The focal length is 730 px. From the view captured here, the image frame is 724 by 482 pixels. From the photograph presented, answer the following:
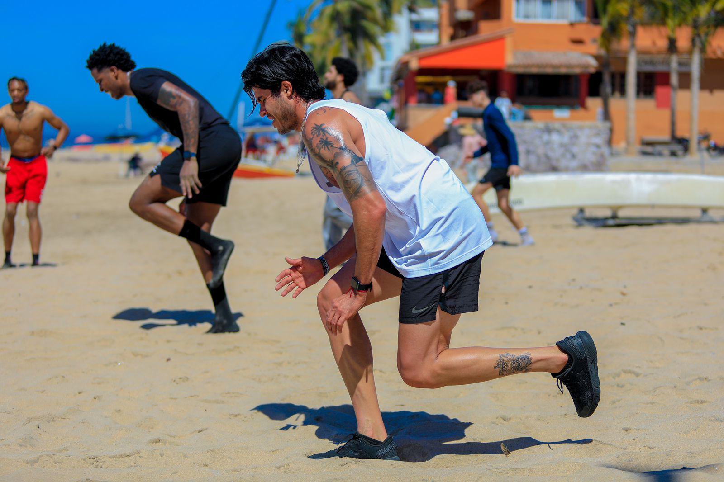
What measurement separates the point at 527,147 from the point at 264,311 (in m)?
16.5

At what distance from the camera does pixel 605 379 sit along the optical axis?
13.1 feet

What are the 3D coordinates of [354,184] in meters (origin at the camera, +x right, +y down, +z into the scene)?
(-0.03, -0.20, 2.62)

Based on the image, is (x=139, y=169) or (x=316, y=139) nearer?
(x=316, y=139)

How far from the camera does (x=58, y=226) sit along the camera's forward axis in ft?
40.5

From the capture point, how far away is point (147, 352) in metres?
4.74

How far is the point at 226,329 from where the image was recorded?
17.1 feet

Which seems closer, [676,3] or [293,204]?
[293,204]

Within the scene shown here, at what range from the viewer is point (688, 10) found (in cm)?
2739

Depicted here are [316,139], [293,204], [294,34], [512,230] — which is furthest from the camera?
[294,34]

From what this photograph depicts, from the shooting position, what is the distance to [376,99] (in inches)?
2945

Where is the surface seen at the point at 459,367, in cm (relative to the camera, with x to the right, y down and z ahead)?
(39, 50, 291)

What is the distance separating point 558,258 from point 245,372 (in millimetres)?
4529

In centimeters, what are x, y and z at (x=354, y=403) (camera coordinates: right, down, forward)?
(-3, 68, 306)

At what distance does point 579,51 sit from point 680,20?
5.44m

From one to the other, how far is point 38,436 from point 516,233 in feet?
26.7

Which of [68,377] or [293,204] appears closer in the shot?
[68,377]

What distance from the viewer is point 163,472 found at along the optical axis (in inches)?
115

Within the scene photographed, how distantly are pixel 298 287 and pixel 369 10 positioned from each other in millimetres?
43989

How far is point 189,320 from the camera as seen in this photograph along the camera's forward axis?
570 cm

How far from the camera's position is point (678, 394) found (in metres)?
3.63

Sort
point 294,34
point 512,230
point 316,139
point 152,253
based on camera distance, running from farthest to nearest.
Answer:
point 294,34 > point 512,230 > point 152,253 > point 316,139

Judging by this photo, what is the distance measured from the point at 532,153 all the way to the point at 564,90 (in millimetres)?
12549
